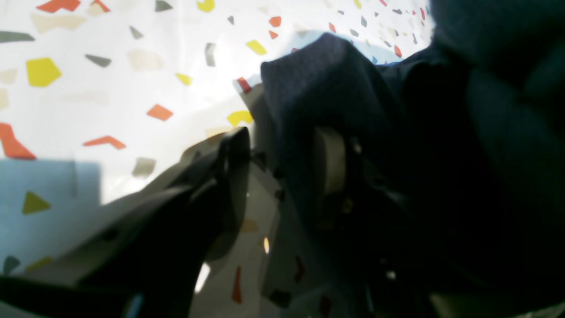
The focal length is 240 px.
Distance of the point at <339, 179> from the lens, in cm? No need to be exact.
About 9 centimetres
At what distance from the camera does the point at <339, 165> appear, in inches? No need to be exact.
About 4 inches
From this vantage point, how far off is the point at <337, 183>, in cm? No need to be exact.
About 9 centimetres
